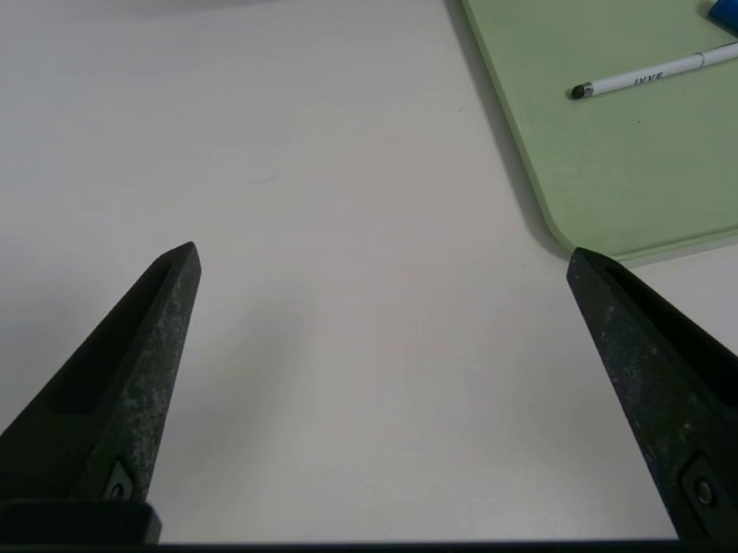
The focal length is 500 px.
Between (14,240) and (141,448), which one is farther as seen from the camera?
(14,240)

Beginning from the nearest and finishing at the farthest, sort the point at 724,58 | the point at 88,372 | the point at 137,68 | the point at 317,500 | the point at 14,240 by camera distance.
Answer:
the point at 88,372 < the point at 317,500 < the point at 14,240 < the point at 137,68 < the point at 724,58

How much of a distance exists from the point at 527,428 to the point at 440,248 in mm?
105

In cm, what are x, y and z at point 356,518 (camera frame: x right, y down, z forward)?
(-0.6, 11.5, 23.4)

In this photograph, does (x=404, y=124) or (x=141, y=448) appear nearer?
(x=141, y=448)

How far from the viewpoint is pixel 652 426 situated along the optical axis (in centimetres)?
9.1

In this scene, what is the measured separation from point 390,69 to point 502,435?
22.6cm

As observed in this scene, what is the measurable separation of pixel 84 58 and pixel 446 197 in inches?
9.34

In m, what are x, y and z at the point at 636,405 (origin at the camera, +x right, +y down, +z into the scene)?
(0.051, 0.025, 0.096)

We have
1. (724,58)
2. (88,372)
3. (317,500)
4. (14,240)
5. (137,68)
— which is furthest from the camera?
(724,58)

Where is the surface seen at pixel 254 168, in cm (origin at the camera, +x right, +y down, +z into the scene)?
(-6.6, -6.2, 28.4)

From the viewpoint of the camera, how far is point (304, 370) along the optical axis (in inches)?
9.93

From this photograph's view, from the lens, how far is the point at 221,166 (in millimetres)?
283

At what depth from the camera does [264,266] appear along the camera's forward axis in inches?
10.51

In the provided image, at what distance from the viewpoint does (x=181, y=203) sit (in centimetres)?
27.3

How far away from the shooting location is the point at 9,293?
249 mm

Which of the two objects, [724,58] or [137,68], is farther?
[724,58]

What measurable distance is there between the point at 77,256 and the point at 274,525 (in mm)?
173

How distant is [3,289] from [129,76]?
144 mm

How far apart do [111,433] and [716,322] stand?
12.33 inches

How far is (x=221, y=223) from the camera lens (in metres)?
0.272

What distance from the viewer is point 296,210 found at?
27.9 centimetres

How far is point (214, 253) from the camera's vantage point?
267mm
